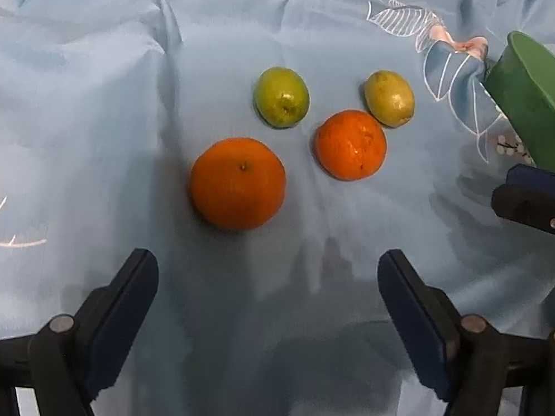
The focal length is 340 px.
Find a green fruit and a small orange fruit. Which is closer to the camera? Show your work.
Green fruit: pixel (279, 95), depth: about 19.9 cm
Small orange fruit: pixel (239, 181), depth: about 14.7 cm
Comparison: 14.7 < 19.9
Closer: small orange fruit
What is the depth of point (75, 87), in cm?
18.3
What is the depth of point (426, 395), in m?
0.130
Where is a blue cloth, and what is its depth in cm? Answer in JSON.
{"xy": [37, 113], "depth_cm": 17.2}
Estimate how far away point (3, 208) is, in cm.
13.7
